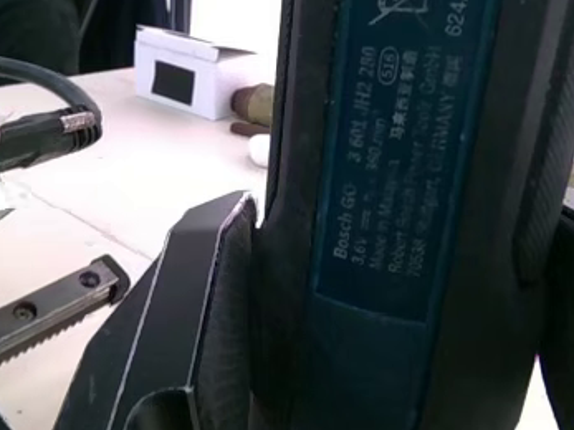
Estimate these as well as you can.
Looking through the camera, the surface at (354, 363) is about 0.08 m away.
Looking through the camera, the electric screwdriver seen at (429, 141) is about 0.06 m away.
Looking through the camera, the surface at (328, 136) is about 0.07 m away.
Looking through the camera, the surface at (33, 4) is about 0.88 m away.
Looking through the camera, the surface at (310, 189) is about 0.07 m away.
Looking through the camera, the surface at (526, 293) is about 0.07 m away.
